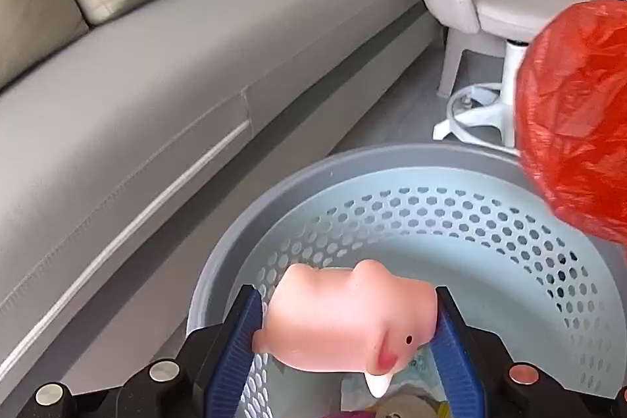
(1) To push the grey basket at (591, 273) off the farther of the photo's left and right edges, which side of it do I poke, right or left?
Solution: right
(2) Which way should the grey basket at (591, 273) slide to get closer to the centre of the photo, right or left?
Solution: left
